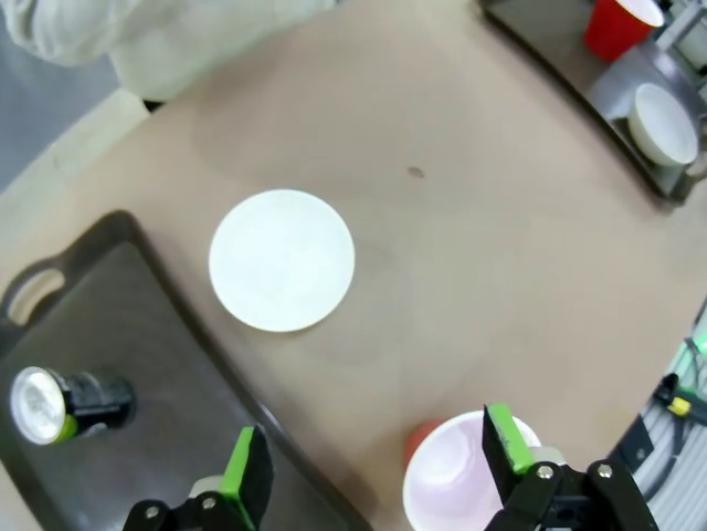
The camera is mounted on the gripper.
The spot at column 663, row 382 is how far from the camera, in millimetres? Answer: 466 mm
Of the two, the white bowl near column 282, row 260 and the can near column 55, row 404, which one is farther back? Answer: the white bowl
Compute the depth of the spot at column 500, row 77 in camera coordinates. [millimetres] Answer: 418 mm
